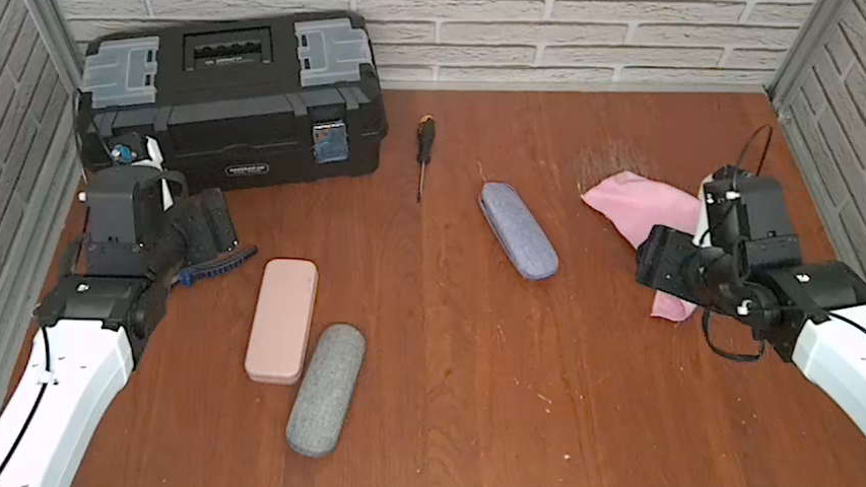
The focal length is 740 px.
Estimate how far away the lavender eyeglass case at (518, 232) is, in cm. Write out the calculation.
Endpoints: (487, 183), (548, 280)
Actual size ≈ 16.3 cm
Apparent size = √((548 − 487)² + (280 − 183)²) = 115 px
Distance from the camera = focal length × actual size ÷ apparent size = 740 × 16.3 ÷ 115 = 104.9 cm
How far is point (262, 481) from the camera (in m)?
0.84
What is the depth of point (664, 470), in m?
0.85
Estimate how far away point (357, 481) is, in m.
0.84
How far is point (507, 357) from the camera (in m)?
0.94
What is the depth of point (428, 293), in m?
0.99
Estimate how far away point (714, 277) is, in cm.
68.5
